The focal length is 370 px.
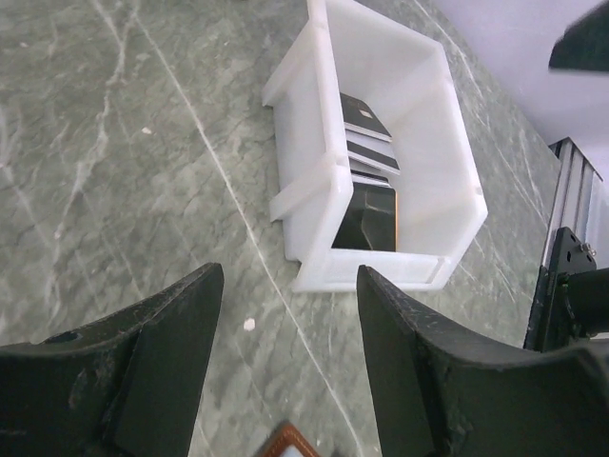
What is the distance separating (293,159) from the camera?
246 millimetres

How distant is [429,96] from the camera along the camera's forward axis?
27.6cm

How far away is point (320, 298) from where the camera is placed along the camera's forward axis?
0.248 m

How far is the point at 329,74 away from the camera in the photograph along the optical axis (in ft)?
0.669

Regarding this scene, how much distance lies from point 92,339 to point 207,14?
27.1cm

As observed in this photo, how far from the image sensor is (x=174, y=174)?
0.223m

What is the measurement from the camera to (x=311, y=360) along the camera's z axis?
0.756 feet

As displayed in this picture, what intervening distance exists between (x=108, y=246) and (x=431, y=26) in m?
0.454

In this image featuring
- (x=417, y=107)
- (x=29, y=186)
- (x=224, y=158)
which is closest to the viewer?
(x=29, y=186)

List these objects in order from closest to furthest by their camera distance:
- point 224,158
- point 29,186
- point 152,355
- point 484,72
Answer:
point 152,355, point 29,186, point 224,158, point 484,72

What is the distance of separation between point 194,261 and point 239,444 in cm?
10.0

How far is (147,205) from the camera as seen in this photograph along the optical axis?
0.685 feet

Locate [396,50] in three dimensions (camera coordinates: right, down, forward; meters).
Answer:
(0.068, -0.131, 0.271)

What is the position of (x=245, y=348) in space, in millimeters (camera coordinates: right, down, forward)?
(-33, 67, 211)

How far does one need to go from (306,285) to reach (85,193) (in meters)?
0.128

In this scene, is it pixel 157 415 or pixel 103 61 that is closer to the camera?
pixel 157 415

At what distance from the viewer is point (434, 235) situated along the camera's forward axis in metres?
0.260

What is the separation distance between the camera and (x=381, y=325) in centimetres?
11.2

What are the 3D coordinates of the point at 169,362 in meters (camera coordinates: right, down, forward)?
(-0.035, 0.035, 0.098)

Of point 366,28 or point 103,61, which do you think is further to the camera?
point 366,28

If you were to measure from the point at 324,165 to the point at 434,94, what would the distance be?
13.7 cm

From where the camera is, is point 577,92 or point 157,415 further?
point 577,92
